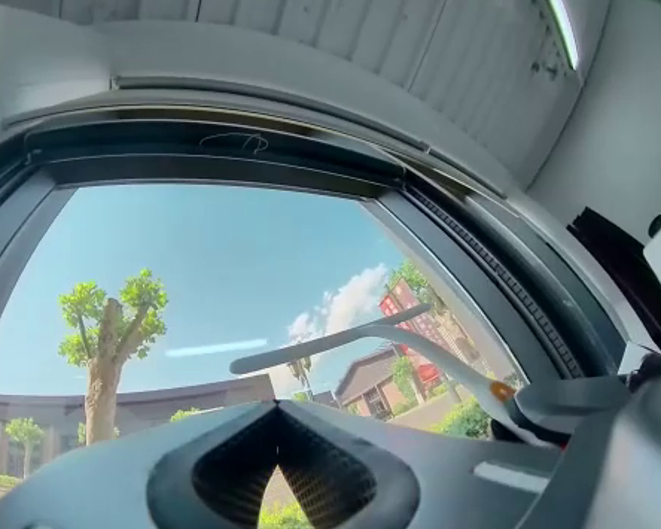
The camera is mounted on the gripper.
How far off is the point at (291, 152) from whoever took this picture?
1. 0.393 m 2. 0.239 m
1
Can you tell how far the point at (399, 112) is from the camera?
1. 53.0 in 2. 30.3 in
1
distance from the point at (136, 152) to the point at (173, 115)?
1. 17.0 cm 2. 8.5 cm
2
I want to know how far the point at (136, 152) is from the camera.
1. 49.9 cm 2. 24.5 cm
2
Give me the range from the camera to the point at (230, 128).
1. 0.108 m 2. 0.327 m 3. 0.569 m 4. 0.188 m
2
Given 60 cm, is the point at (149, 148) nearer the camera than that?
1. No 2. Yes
2
